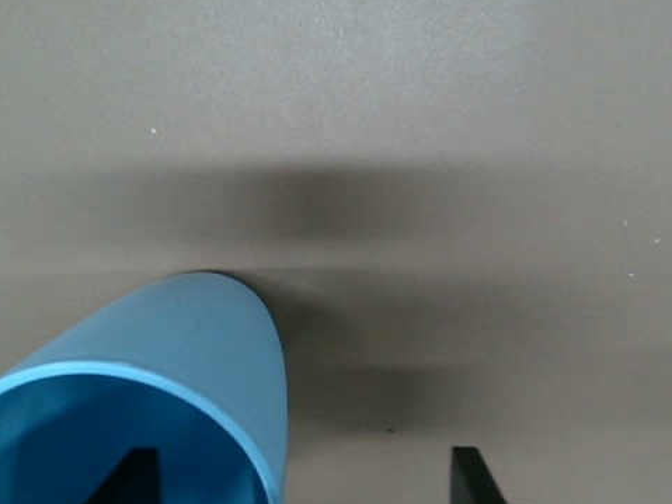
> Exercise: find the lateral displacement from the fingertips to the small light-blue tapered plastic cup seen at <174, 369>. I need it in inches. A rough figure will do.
left 1 inch
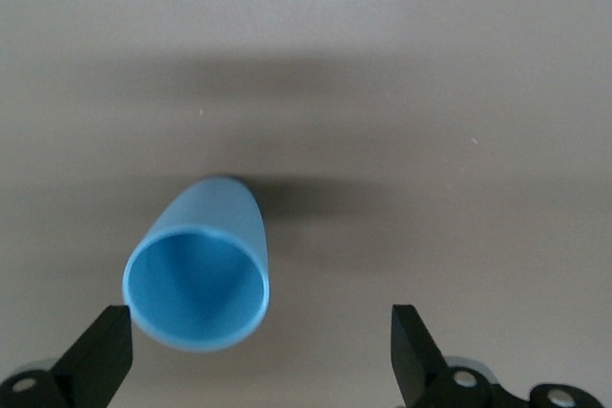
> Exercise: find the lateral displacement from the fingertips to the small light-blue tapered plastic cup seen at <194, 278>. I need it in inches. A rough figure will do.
left 2 inches
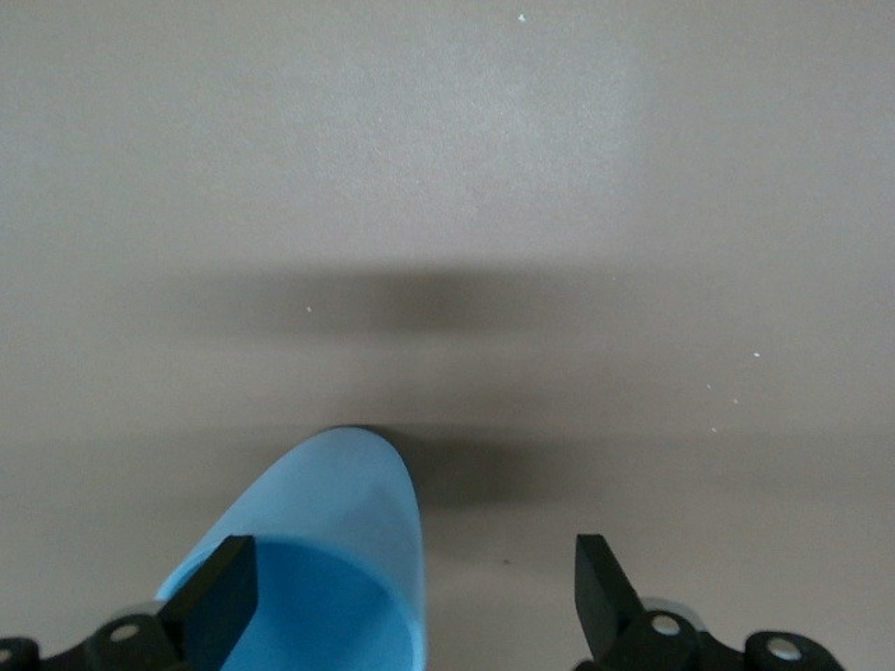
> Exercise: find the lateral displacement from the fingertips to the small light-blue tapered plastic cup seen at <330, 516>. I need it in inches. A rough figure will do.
left 1 inch
